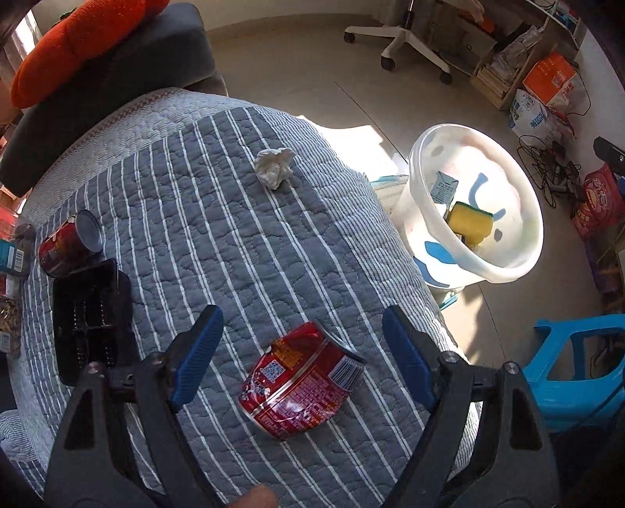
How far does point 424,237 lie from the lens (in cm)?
21.4

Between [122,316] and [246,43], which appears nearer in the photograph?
[122,316]

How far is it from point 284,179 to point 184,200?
0.102 m

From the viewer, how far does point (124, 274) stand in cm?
17.3

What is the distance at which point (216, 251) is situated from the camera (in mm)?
199

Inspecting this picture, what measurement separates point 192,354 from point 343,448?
16.1cm

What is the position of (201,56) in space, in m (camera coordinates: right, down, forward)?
(-0.166, -0.315, 0.280)

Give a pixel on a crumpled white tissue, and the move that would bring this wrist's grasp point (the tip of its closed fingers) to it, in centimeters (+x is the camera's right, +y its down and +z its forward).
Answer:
[274,167], offset (-2.4, -10.5, 7.7)

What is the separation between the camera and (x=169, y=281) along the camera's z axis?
7.44 inches

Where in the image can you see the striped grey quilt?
[219, 242]

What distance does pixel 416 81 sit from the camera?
0.752m

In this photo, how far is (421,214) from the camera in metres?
0.206

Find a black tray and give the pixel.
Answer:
[90,313]

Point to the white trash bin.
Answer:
(524,219)

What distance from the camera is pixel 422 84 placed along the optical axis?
0.747 meters

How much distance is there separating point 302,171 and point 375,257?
10.6cm

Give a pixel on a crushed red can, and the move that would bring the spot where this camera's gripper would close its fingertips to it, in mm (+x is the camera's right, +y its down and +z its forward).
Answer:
[301,379], offset (0, 41, -8)

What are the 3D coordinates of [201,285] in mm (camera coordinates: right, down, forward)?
(-84, 33, 189)

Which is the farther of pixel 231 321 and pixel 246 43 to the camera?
pixel 246 43

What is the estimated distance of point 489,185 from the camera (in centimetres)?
25.3

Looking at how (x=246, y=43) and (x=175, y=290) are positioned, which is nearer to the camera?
(x=175, y=290)

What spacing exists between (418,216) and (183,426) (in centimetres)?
28.9

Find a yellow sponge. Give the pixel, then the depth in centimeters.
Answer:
(469, 225), 25.5 centimeters
